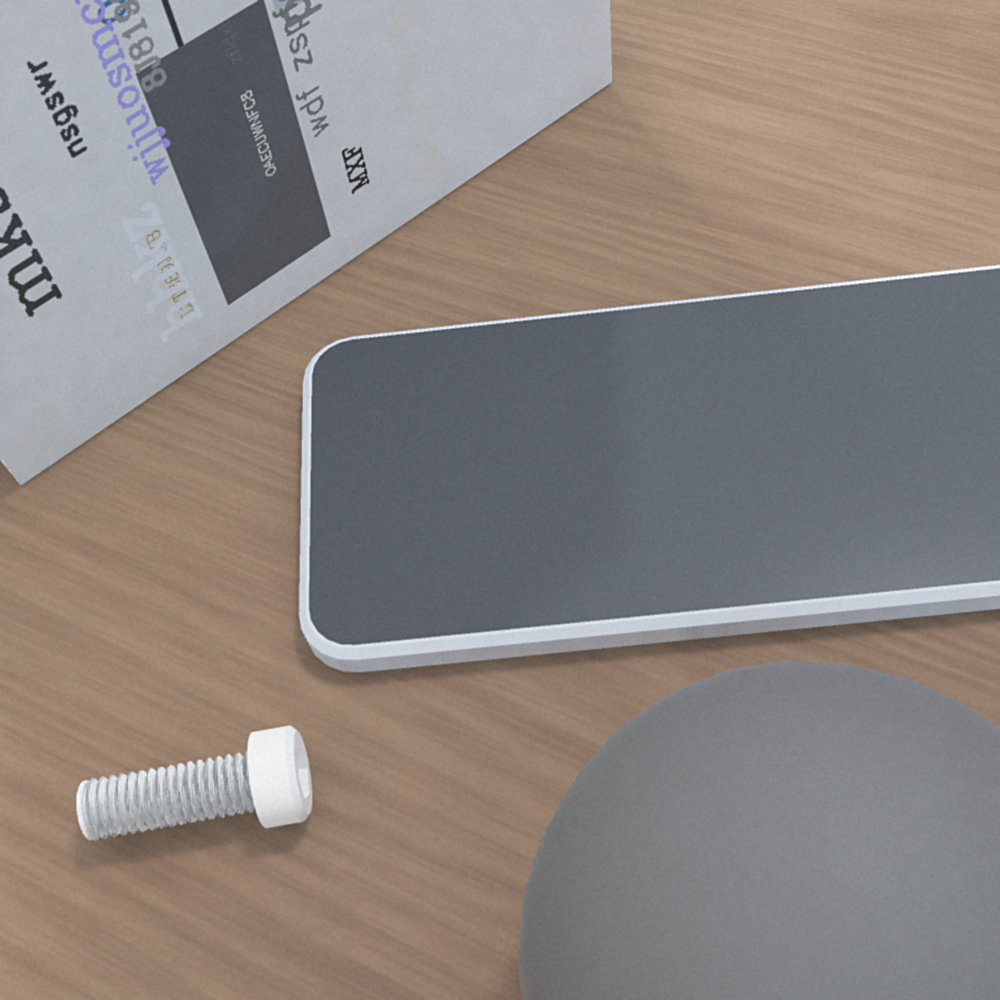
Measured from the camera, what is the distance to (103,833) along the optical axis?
0.220 m

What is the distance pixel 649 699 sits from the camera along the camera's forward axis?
231 mm

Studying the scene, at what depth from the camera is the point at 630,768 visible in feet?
0.522

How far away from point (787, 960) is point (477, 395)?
0.468 feet

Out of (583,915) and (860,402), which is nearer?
(583,915)

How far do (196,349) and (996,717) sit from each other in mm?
166

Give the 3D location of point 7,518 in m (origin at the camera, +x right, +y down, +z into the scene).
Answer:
(-0.096, 0.004, 0.263)

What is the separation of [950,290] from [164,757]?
0.170 meters

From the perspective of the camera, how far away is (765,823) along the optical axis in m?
0.143

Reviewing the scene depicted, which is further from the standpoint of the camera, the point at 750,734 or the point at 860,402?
the point at 860,402

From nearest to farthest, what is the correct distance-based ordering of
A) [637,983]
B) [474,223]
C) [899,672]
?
[637,983] → [899,672] → [474,223]

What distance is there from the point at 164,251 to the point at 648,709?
135 millimetres

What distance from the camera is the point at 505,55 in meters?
0.282

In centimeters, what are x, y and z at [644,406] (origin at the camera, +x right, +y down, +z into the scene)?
(2.7, -1.7, 25.3)

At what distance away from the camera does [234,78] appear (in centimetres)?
23.9

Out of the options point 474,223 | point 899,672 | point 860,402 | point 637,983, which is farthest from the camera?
point 474,223

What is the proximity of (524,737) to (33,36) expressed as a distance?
0.446 ft

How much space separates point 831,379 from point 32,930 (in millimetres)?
169

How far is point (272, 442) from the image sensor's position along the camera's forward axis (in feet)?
0.876

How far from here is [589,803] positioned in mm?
161

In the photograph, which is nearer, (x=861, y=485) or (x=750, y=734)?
(x=750, y=734)

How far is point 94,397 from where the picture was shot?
26.5 cm

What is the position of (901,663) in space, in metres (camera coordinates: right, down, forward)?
(0.068, 0.028, 0.230)
